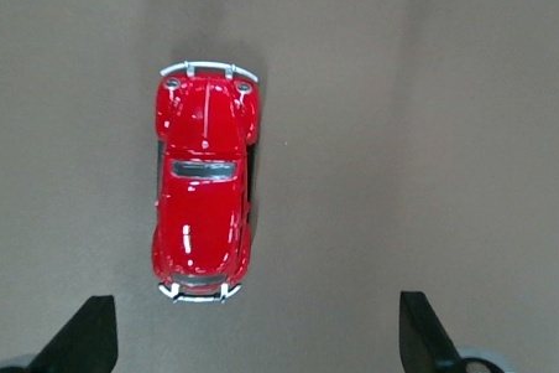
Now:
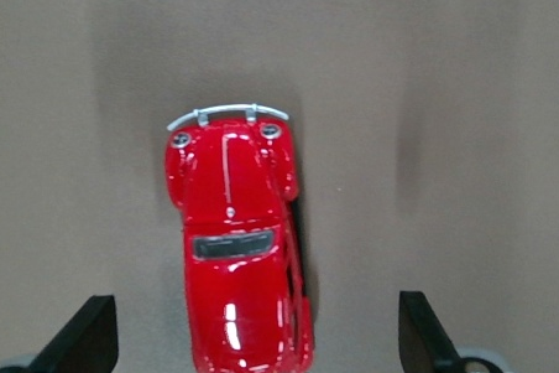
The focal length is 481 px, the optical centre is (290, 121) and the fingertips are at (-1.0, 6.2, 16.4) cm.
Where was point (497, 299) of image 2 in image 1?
[392, 244]
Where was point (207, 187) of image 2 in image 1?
[189, 124]
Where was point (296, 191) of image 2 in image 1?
[255, 138]
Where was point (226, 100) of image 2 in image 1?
[211, 58]
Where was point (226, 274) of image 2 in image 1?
[194, 190]
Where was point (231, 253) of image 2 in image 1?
[201, 175]
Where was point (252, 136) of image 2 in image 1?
[229, 90]
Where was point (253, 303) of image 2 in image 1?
[211, 217]
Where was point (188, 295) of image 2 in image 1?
[160, 204]
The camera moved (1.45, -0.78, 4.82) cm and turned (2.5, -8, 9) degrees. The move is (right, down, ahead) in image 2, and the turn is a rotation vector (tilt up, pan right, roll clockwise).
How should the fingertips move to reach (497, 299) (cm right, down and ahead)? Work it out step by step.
Match in image 1: (392, 244)
Lens distortion: small
Without the rotation = (392, 244) rotated by (-2.5, 8, -9) degrees = (487, 249)
Shift in y = 249 - 299 = -50 px
Pixels from centre = 249 - 121 = 128 px
Depth = (focal length × move down - pixels from centre × move ahead) / shift = (481 × (-0.78) - 128 × 4.82) / (-50) = (-375.18 - 616.96) / (-50) = -992.14 / (-50) = 19.8 cm
Right of the camera = (x - centre x) × depth / focal length = (497 - 290) × 19.8 / 481 = 8.5 cm
Down from the camera = (y - centre y) × depth / focal length = (299 - 121) × 19.8 / 481 = 7.3 cm
Offset = (right, down, depth) - fingertips = (8.5, 7.3, 19.8) - (-1.0, 6.2, 16.4) = (9.5, 1.1, 3.4) cm
If I closed now, would that point be between the fingertips? no
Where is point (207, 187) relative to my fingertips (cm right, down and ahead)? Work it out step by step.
Match in image 1: (189, 124)
Lens distortion: small
Without the rotation = (189, 124) rotated by (-2.5, 8, -9) degrees = (260, 155)
Shift in x = 260 - 207 = 53 px
Pixels from centre = 260 - 290 = -30 px
Depth = (focal length × move right - pixels from centre × move ahead) / shift = (481 × 1.45 - (-30) × 4.82) / 53 = (697.45 - (-144.6)) / 53 = 842.05 / 53 = 15.9 cm
Right of the camera = (x - centre x) × depth / focal length = (207 - 290) × 15.9 / 481 = -2.7 cm
Down from the camera = (y - centre y) × depth / focal length = (187 - 121) × 15.9 / 481 = 2.2 cm
Offset = (right, down, depth) - fingertips = (-2.7, 2.2, 15.9) - (-1.0, 6.2, 16.4) = (-1.7, -4.0, -0.5) cm
If I closed now, would that point be between the fingertips? no
